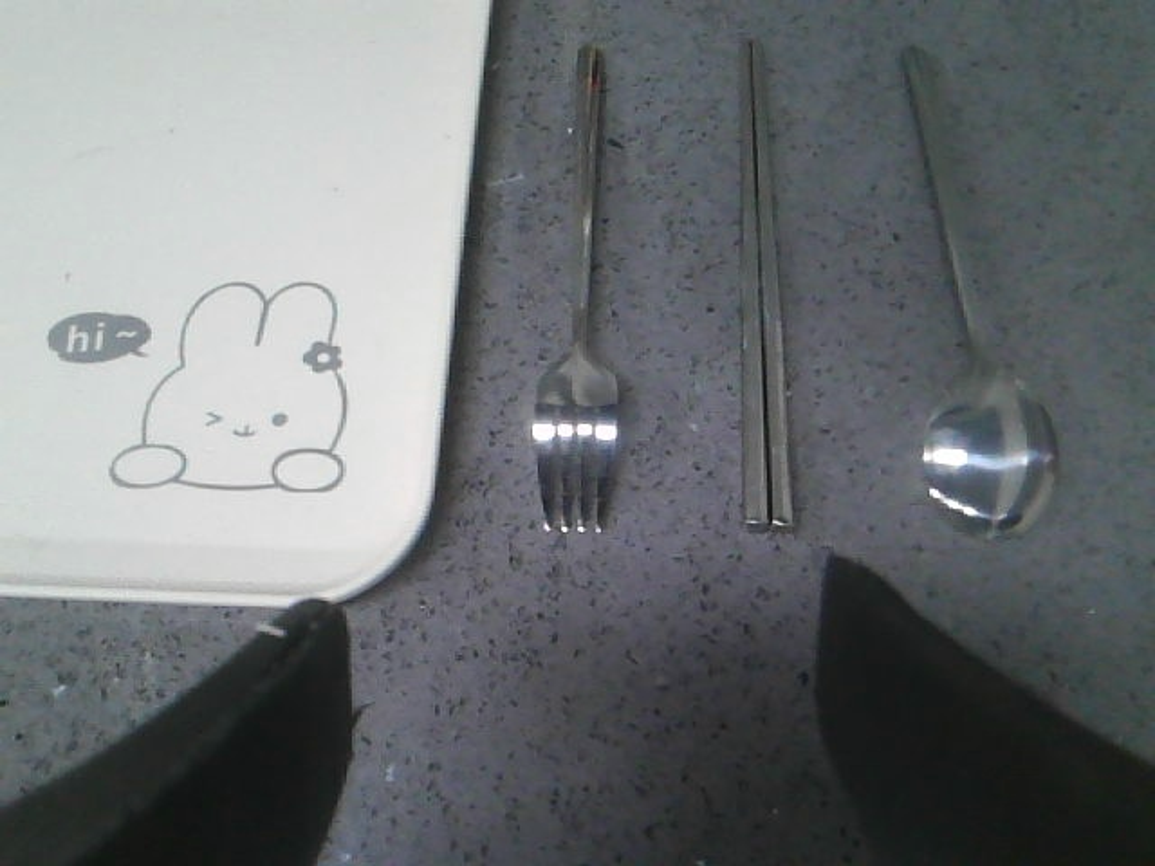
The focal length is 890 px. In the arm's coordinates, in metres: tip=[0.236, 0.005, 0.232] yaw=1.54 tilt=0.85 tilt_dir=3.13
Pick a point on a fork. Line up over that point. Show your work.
Fork: at (574, 414)
Spot straight below the gripper: (608, 769)
Offset right in the picture ≈ -0.006 m
Offset up in the picture ≈ 0.098 m
Picture right, in the arm's axes = (cos(yaw), sin(yaw)) = (cos(1.54), sin(1.54)) = (0.031, 1.000)
Picture up, in the arm's axes = (-sin(yaw), cos(yaw)) = (-1.000, 0.031)
Move = offset right · picture right + offset up · picture up = -0.006 · (0.031, 1.000) + 0.098 · (-1.000, 0.031) = (-0.098, -0.003) m
Goal = tip + move = (0.236, 0.005) + (-0.098, -0.003) = (0.138, 0.002) m
Length of the move = √((-0.098)² + (-0.003)²) = 0.098 m
Lined up to begin with (within 0.02 m)? 0.098 ≥ 0.02, so no
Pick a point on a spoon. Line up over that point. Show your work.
Spoon: at (988, 446)
Spot straight below the gripper: (608, 769)
Offset right in the picture ≈ 0.112 m
Offset up in the picture ≈ 0.086 m
Picture right, in the arm's axes = (cos(yaw), sin(yaw)) = (cos(1.54), sin(1.54)) = (0.031, 1.000)
Picture up, in the arm's axes = (-sin(yaw), cos(yaw)) = (-1.000, 0.031)
Move = offset right · picture right + offset up · picture up = 0.112 · (0.031, 1.000) + 0.086 · (-1.000, 0.031) = (-0.083, 0.115) m
Goal = tip + move = (0.236, 0.005) + (-0.083, 0.115) = (0.153, 0.120) m
Length of the move = √((-0.083)² + 0.115²) = 0.142 m
Lined up to begin with (within 0.02 m)? 0.142 ≥ 0.02, so no
